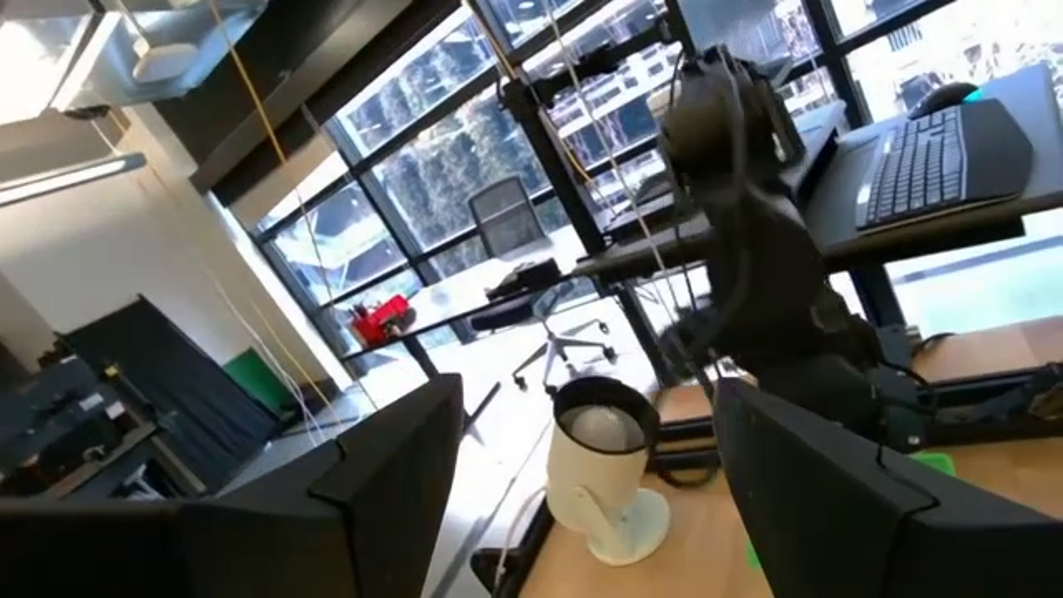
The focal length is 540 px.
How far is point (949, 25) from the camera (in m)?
2.471
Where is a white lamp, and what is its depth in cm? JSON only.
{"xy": [615, 512], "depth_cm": 56.5}
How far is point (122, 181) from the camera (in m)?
4.219
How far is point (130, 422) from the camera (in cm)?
275.2
